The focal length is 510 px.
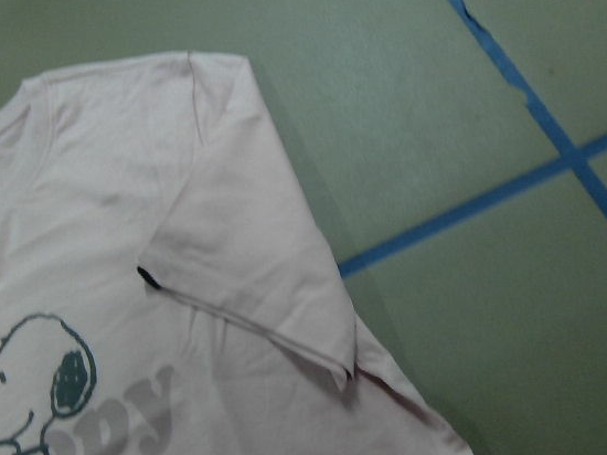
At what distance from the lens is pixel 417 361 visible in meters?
0.307

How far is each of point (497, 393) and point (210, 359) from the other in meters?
0.177

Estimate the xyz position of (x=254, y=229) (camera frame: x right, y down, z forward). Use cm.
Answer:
(-3.4, 0.1, 35.7)

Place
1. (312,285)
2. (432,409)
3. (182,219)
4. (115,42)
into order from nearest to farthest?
(432,409) < (312,285) < (182,219) < (115,42)

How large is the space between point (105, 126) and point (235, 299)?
7.74 inches

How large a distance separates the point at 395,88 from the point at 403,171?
0.225 ft

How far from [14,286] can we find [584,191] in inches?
16.06

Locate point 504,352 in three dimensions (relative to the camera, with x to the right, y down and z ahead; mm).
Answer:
(118, 73, 298)

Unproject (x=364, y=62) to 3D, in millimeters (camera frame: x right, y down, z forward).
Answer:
(47, -126, 392)

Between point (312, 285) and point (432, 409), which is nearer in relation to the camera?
point (432, 409)

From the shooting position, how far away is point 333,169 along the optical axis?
36.5 cm

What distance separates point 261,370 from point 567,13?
0.328m

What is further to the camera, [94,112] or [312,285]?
[94,112]

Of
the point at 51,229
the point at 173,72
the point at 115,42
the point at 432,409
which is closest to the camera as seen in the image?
the point at 432,409

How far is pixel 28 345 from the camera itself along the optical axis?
368mm

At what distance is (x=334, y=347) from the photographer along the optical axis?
31.4 cm

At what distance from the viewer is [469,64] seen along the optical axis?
0.371 metres

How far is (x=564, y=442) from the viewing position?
10.89 inches

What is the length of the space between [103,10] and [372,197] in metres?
0.321

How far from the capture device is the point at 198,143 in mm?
397

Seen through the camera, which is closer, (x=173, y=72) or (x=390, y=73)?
(x=390, y=73)

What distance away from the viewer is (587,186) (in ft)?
1.054

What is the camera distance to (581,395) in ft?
0.926
